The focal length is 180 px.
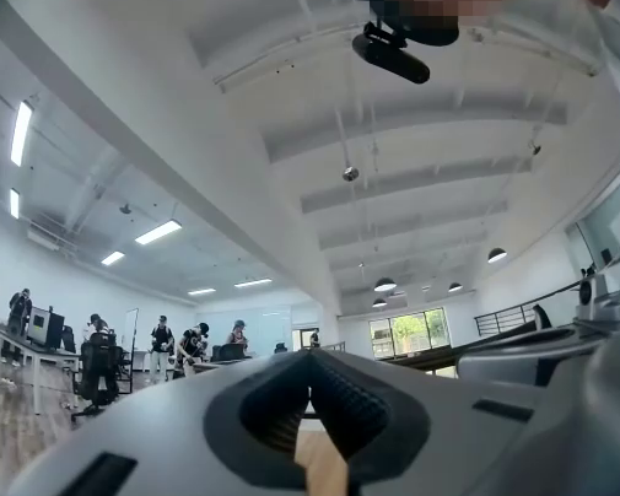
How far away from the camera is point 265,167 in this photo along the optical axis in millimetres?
2411

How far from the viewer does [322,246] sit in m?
4.952

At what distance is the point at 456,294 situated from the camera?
566.2 centimetres

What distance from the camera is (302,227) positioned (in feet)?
12.273

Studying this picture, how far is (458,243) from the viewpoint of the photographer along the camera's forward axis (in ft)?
16.072

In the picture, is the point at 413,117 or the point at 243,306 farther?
the point at 243,306

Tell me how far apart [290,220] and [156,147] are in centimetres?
229.5

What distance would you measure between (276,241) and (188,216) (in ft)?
7.362

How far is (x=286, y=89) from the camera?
5.847 ft

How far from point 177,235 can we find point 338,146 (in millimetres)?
3838

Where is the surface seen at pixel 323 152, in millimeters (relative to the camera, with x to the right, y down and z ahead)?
(201, -1396, 2558)

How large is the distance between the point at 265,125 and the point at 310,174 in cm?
113.7

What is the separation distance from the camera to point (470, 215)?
401.5 cm

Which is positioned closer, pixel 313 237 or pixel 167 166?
pixel 167 166

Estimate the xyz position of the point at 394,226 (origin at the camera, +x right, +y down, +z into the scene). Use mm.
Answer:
(2181, -566, 4547)

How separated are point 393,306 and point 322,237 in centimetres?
388.6

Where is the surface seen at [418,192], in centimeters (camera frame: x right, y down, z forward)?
(226.6, -119.0, 353.4)

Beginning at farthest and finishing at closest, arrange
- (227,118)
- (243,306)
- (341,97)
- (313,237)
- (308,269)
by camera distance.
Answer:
(243,306), (313,237), (308,269), (341,97), (227,118)

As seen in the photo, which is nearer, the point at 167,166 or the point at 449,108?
the point at 167,166

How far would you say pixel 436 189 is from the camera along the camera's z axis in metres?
3.463

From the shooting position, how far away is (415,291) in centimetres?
612.9

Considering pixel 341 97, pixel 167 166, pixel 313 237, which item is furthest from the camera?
pixel 313 237

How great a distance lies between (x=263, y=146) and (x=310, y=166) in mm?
835
